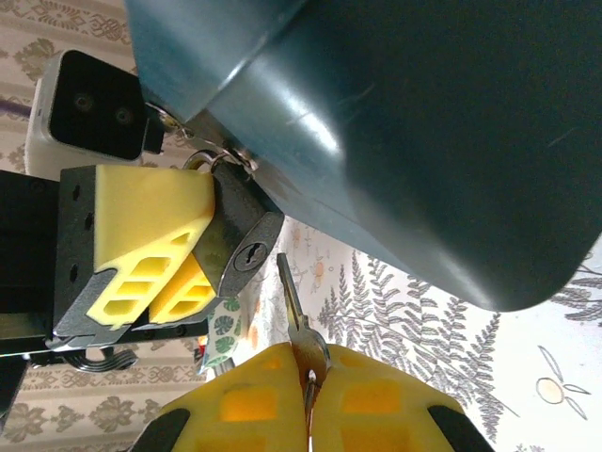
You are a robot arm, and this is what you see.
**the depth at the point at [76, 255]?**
about 11.2cm

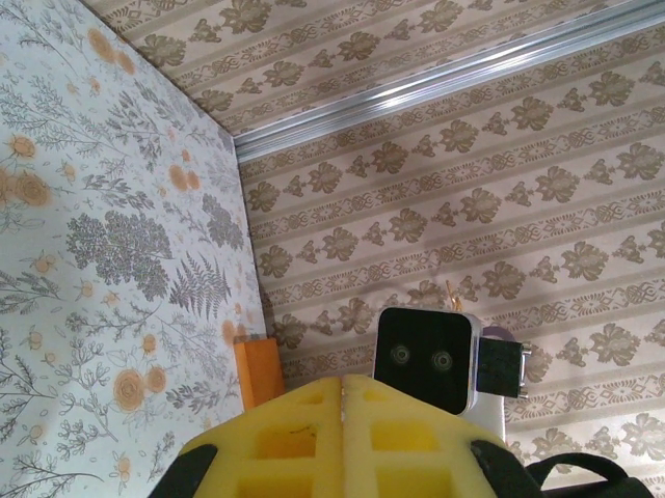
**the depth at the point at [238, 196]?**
about 77.4cm

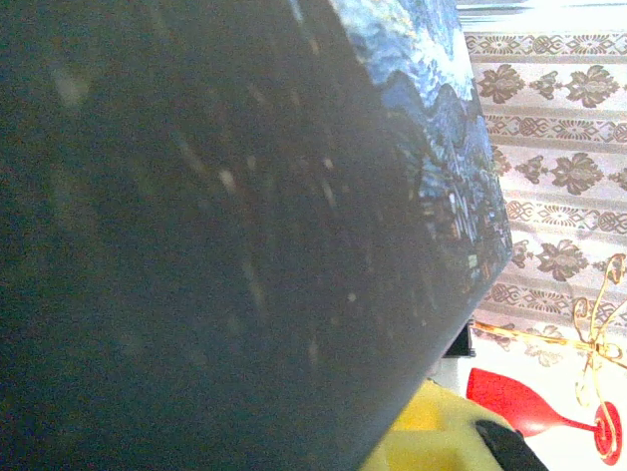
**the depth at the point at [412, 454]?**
about 5.9cm

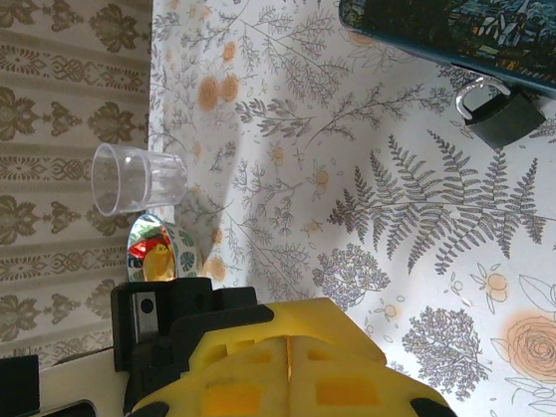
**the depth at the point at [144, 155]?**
about 45.7cm

